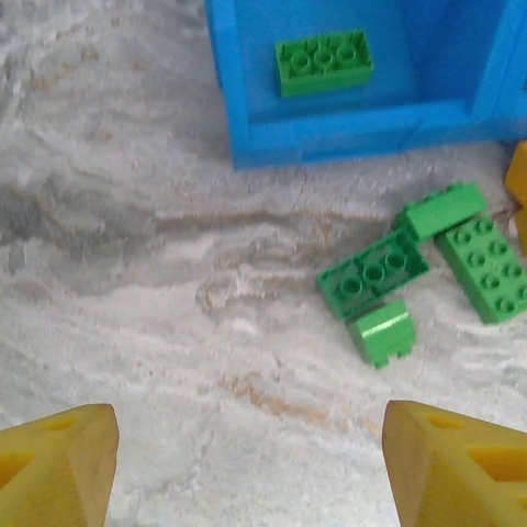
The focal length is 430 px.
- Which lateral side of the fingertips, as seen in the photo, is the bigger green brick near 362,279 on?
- right
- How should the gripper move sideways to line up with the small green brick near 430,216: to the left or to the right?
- right
